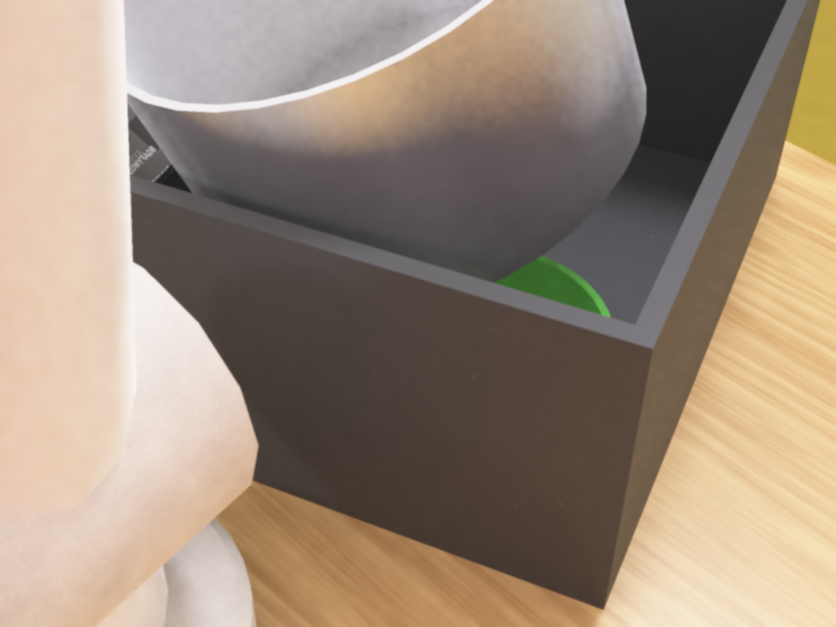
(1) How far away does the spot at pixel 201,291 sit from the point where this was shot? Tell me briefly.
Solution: 39.4cm, roughly.
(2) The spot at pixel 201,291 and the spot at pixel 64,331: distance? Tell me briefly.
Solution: About 14.9cm apart.
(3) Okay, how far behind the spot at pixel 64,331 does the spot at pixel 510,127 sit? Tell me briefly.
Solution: Estimated 13.2cm.
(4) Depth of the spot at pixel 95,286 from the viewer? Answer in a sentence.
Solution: I'd say 24.7cm.
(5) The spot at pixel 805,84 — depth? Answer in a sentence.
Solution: The camera is 195.3cm from the spot at pixel 805,84.
